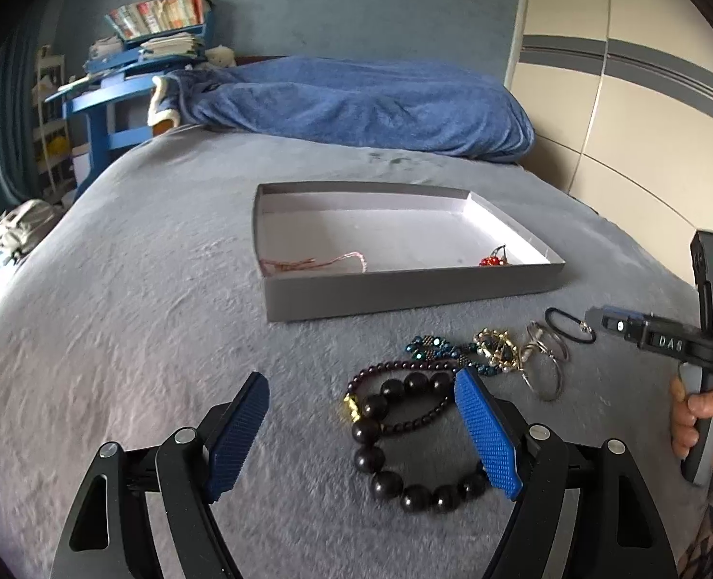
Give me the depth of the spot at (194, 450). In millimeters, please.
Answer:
roughly 63 millimeters
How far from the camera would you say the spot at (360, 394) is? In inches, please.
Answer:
roughly 6.1 inches
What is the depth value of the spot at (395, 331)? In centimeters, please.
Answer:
roughly 19.9 centimeters
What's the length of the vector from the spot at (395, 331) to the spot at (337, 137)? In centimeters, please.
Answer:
roughly 83.0 centimeters
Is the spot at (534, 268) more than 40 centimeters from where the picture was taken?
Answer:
no
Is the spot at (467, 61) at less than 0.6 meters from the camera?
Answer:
no
